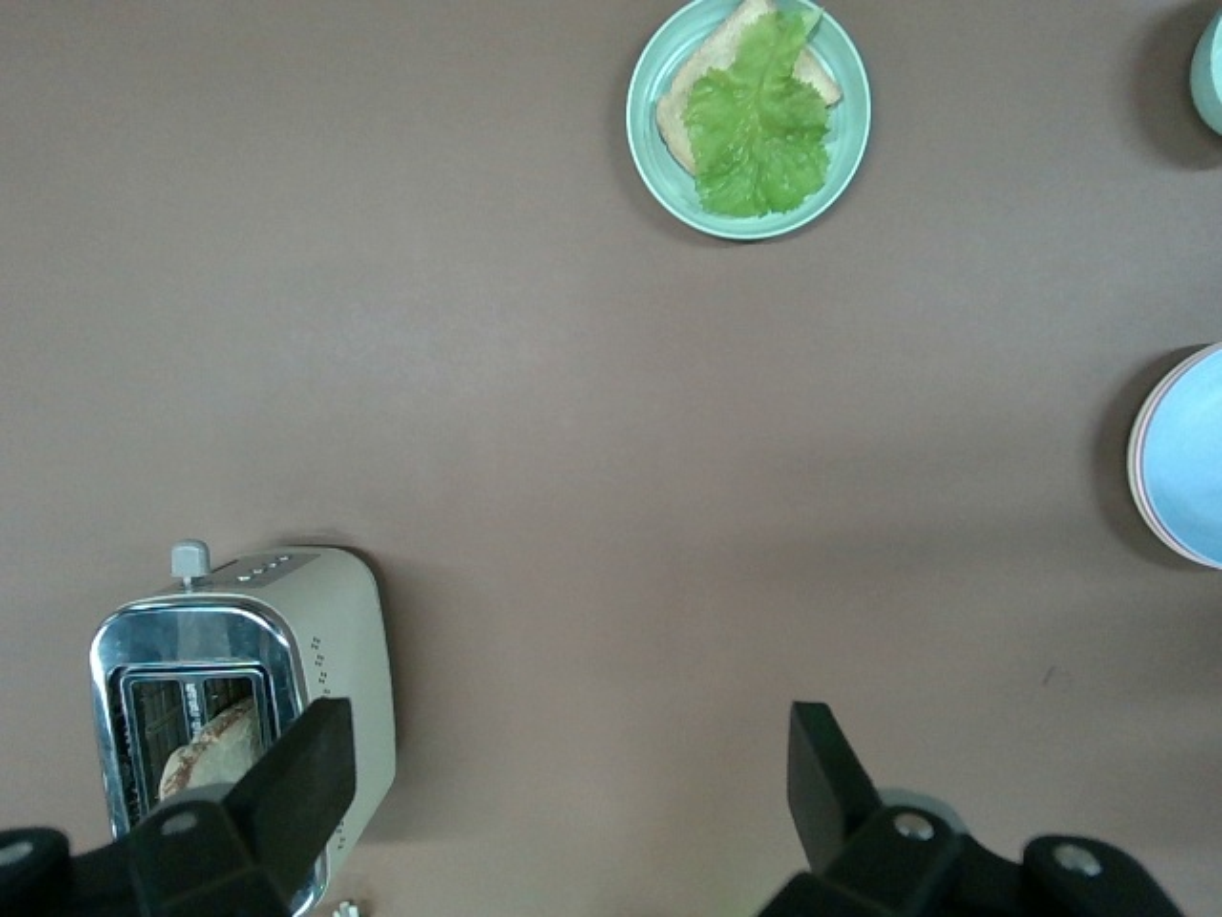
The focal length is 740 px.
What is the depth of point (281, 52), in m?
0.62
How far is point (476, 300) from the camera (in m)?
0.64
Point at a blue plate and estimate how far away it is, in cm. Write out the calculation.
Pixel: (1188, 461)
Opposite edges: (1174, 369), (1174, 549)
Span in pixels = 549 − 369 = 180 px
Physical span ≈ 15.1 cm
Distance from the camera = focal length × physical span ÷ span in pixels = 740 × 15.1 ÷ 180 = 62.1 cm
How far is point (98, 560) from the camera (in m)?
0.68
